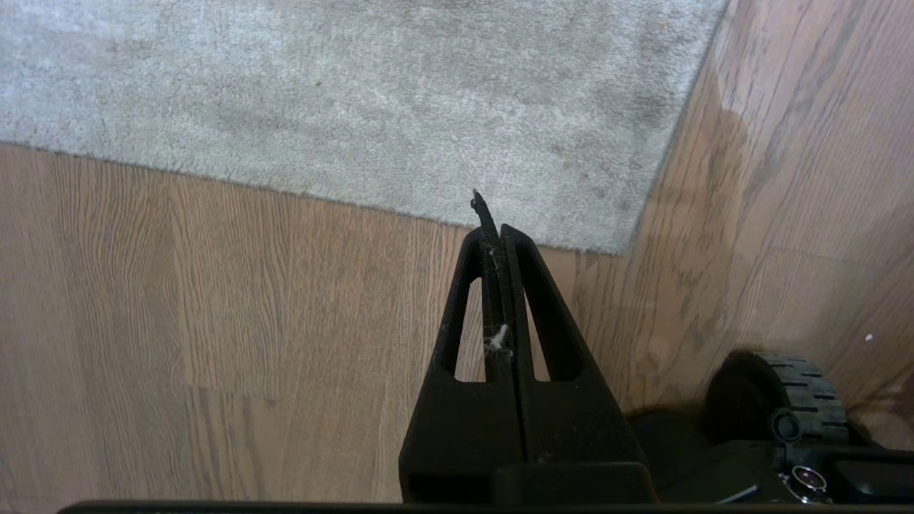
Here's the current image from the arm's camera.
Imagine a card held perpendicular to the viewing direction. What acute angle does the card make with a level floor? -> approx. 23 deg
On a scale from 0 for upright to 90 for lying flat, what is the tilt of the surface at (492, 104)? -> approx. 88 deg
